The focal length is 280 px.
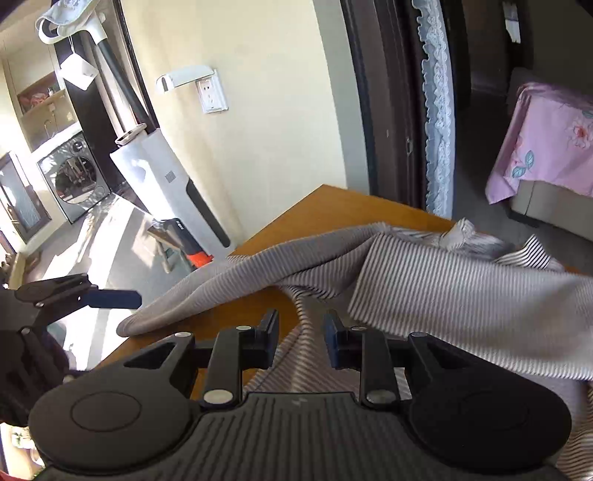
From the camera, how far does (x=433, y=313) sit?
8.53 inches

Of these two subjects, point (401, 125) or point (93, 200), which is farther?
point (93, 200)

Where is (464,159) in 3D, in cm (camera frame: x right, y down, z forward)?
(100.8, -56.6, 142.0)

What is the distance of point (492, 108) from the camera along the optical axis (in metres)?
2.02

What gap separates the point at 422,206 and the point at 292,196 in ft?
1.34

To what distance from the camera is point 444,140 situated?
64.3 centimetres

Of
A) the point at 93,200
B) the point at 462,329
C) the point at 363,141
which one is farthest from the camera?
the point at 93,200

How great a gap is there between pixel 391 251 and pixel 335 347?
17.0 cm

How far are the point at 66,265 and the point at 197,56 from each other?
223.7 cm

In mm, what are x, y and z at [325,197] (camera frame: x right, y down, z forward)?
(39, -84, 420)

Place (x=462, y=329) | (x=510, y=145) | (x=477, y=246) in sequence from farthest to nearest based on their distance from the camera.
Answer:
(x=510, y=145) → (x=477, y=246) → (x=462, y=329)

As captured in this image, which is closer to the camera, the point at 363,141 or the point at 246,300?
the point at 246,300

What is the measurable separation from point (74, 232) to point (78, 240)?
37.7 cm

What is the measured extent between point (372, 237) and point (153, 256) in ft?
5.08

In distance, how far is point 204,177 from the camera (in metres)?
0.90

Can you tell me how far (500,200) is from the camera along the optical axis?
3.175 feet

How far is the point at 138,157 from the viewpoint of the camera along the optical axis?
56.9 centimetres

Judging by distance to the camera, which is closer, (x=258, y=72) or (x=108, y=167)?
(x=258, y=72)

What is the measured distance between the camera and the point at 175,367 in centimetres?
6.7

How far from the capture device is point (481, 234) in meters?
0.25

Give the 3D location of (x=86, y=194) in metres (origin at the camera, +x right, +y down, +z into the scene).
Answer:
(-2.730, -0.739, 2.713)

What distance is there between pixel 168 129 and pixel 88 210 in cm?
284.3

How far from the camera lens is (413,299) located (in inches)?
8.92
